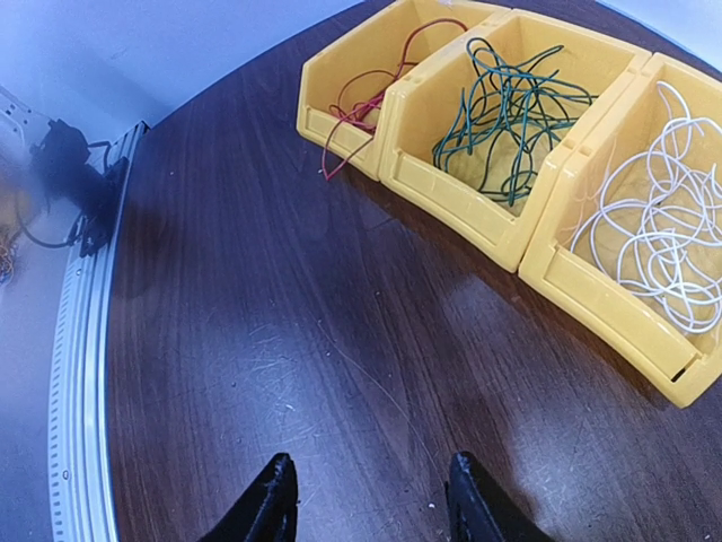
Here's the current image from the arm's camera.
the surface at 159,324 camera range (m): 0.324
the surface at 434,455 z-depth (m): 0.194
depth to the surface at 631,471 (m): 0.149
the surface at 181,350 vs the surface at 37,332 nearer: surface at 181,350
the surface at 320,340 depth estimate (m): 0.256
